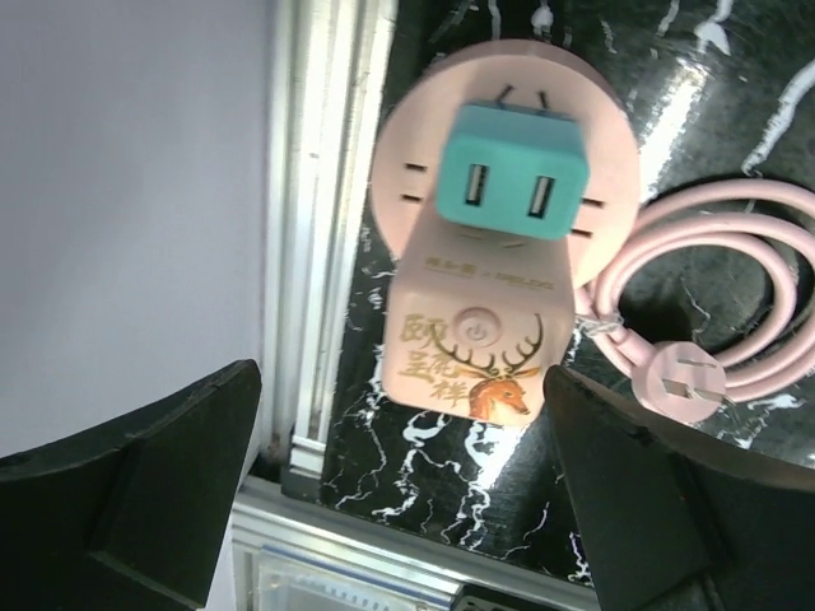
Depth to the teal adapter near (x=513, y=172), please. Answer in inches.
5.3 in
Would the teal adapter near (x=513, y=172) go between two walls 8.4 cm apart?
yes
